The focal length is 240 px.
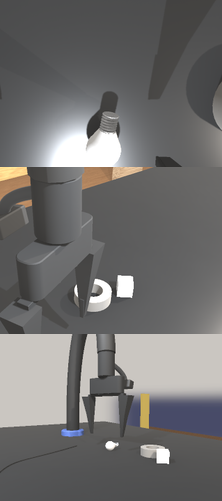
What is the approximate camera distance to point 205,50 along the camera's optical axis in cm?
17.8

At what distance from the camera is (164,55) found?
0.18m

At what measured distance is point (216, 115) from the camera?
0.607 ft

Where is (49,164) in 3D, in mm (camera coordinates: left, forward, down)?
(49, 186, 64)

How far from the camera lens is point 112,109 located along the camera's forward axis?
18.1 centimetres

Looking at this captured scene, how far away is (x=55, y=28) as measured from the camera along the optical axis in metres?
0.16

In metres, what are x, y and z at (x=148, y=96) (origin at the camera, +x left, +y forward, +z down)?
(-0.027, 0.181, 0.009)

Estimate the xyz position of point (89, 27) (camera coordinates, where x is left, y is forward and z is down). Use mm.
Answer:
(15, 166, -39)

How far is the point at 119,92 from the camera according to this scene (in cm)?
17.9

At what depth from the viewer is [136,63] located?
0.17m

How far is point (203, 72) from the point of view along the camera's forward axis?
0.18m

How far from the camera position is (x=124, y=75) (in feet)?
0.58
